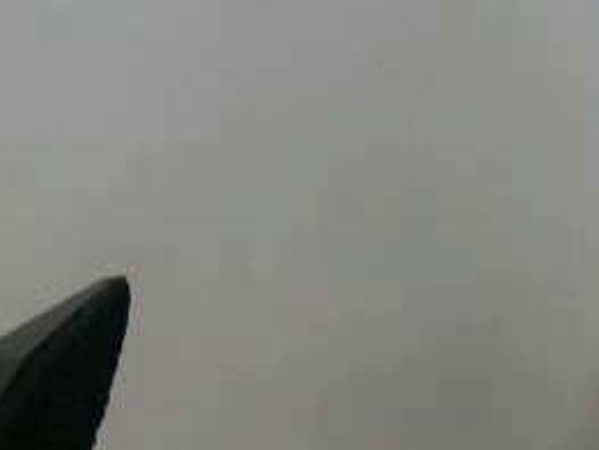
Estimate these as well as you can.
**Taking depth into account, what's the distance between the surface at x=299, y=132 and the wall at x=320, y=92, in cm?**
1.9 cm

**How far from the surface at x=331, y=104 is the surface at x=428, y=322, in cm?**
10.3 cm

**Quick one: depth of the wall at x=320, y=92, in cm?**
39.4 cm

